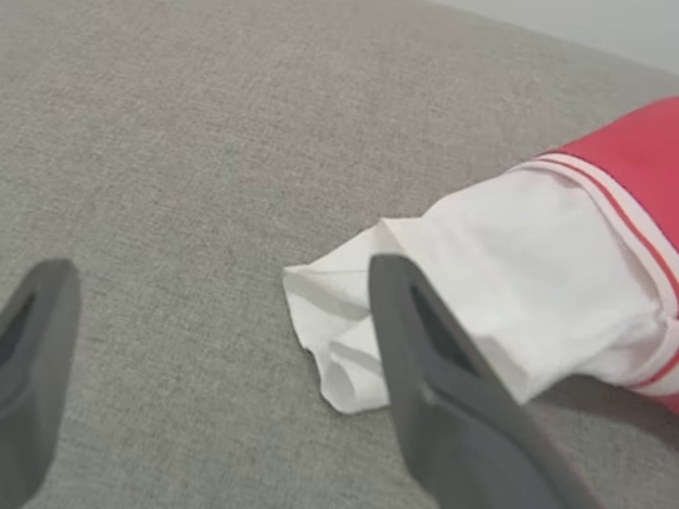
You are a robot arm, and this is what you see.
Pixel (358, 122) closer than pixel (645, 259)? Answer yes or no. No
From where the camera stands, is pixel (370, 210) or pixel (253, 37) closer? Pixel (370, 210)
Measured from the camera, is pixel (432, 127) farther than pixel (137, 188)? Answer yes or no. Yes
